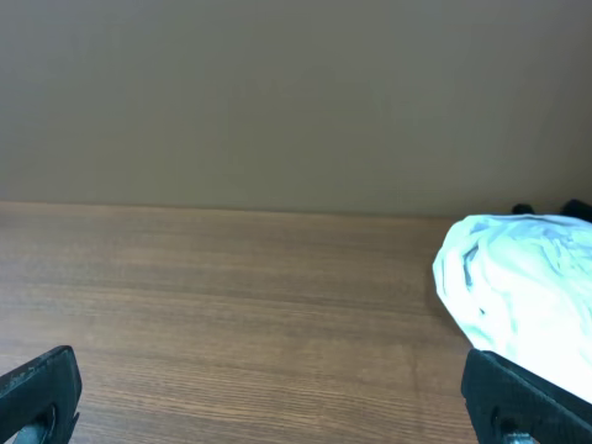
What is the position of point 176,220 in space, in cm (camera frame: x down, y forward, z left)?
(-0.3, 61.1, 18.4)

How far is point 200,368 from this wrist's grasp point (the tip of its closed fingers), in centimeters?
27.4

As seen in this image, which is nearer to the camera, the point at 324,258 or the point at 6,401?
the point at 6,401

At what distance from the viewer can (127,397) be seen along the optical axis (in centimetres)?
31.2

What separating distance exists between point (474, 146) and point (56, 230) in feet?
2.033

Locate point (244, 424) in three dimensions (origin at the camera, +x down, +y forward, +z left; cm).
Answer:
(14.9, 29.2, 3.8)

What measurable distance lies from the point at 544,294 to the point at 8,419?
0.447 metres

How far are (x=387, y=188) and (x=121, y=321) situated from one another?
0.409m

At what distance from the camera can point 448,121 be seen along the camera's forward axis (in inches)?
21.87

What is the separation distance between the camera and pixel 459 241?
52.7 cm

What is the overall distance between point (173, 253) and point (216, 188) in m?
0.152

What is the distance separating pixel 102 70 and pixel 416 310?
52.7cm

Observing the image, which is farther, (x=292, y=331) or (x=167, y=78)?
(x=167, y=78)

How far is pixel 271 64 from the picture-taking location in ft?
1.765

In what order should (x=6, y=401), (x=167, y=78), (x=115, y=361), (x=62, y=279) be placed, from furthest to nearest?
(x=167, y=78) > (x=62, y=279) > (x=115, y=361) > (x=6, y=401)

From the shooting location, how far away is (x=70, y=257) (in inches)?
20.07

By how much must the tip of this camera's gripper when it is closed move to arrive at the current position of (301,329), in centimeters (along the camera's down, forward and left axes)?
(7.0, 29.2, -0.9)

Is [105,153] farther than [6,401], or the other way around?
[105,153]

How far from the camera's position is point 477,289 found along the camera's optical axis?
1.386 feet

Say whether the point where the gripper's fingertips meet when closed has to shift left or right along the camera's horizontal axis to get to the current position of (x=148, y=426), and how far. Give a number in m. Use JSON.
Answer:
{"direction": "left", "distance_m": 0.105}

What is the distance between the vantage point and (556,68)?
514 millimetres

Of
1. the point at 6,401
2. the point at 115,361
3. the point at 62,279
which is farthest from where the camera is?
the point at 62,279

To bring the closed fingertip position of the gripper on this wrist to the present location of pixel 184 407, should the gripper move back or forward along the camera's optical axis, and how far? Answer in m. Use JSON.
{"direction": "forward", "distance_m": 0.209}

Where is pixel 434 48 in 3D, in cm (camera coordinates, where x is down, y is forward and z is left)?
(-22.0, 51.2, -17.6)

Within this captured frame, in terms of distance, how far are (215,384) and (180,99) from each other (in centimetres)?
40.9

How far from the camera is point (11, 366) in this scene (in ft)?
1.109

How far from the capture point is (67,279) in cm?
46.2
